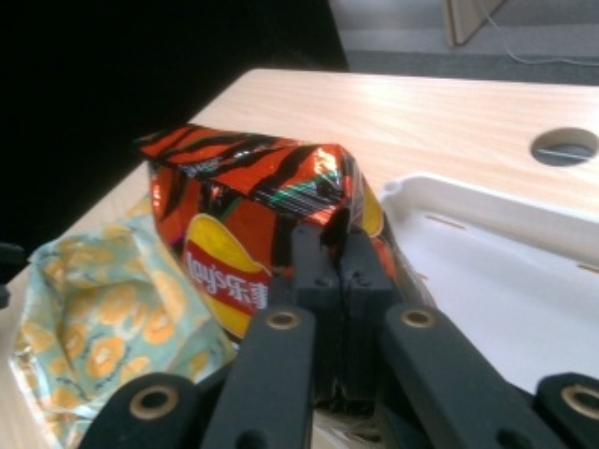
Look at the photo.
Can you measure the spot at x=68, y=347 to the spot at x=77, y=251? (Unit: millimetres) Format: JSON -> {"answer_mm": 105}
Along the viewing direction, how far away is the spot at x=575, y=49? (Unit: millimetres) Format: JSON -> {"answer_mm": 1423}
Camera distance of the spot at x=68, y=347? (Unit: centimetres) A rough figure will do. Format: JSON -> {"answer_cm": 43}
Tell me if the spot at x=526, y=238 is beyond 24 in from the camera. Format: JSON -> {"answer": false}
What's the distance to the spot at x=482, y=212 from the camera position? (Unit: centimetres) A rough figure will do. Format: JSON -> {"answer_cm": 32}
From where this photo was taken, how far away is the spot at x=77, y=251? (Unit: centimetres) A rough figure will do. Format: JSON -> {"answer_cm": 43}
